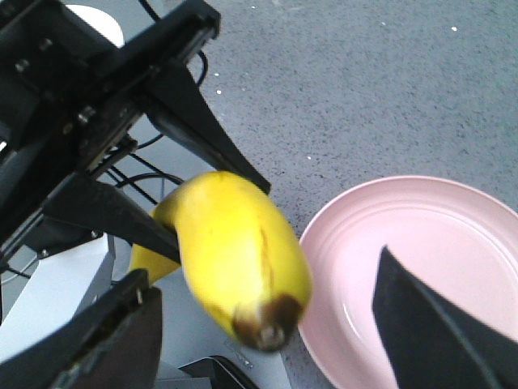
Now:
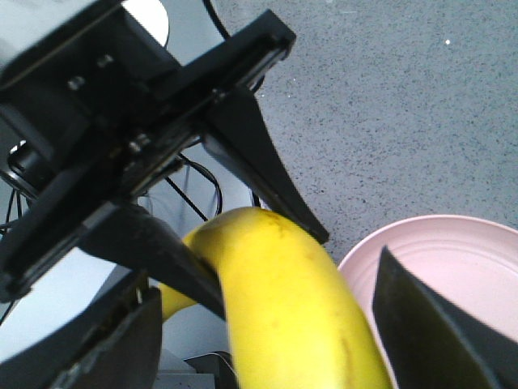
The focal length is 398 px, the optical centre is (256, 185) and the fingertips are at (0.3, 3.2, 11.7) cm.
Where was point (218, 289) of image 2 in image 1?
[175, 240]
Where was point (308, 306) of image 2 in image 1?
[236, 213]
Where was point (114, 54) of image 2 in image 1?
[53, 38]
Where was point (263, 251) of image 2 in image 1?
[206, 193]
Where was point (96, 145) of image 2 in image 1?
[48, 119]
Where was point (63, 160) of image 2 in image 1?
[20, 137]
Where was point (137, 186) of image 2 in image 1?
[93, 161]
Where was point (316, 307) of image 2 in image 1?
[242, 213]
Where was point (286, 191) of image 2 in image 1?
[227, 149]
